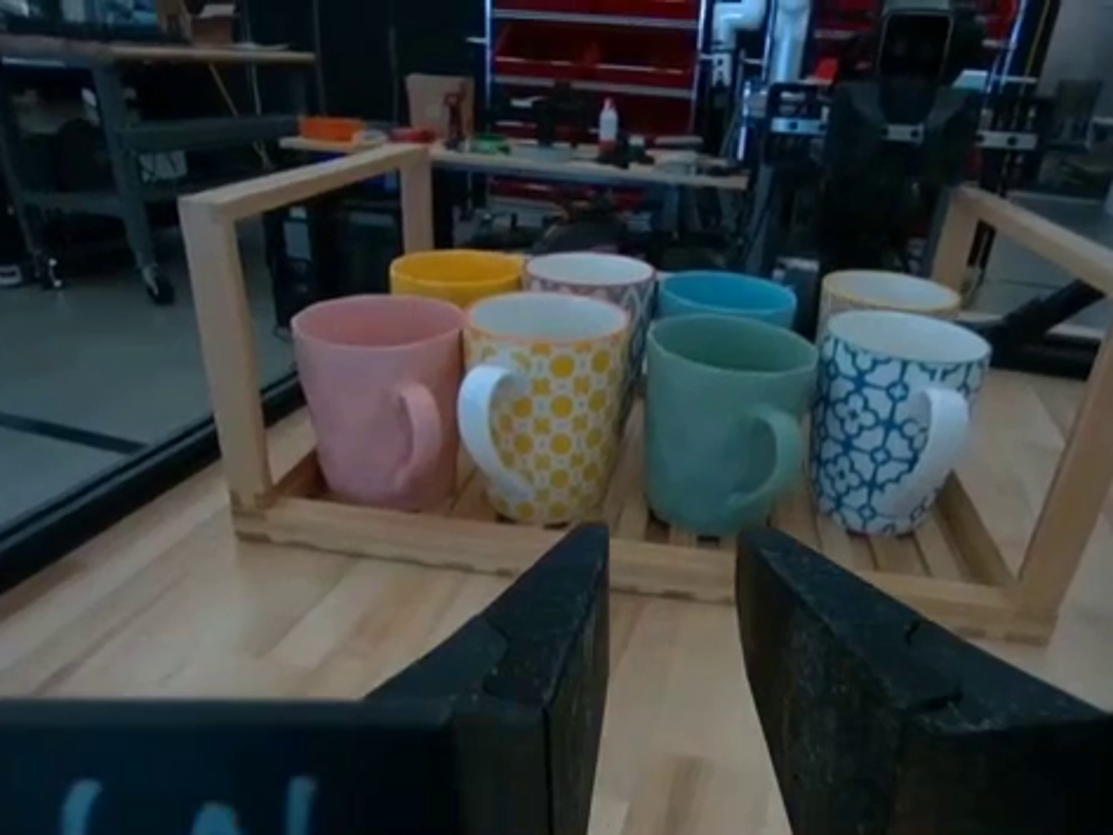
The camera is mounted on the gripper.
<question>The green mug at (716, 485) — how wide is it in reality (cm)? Round it.</question>
<answer>8 cm</answer>
<question>In the actual world, the blue-patterned white mug at (904, 363) is how far from the pink mug at (398, 415) (cm)? Round it.</question>
<answer>24 cm</answer>
<question>Calculate the distance from the yellow-patterned white mug at (544, 457) to the green mug at (716, 485). (in cm) Round it.</question>
<answer>9 cm</answer>
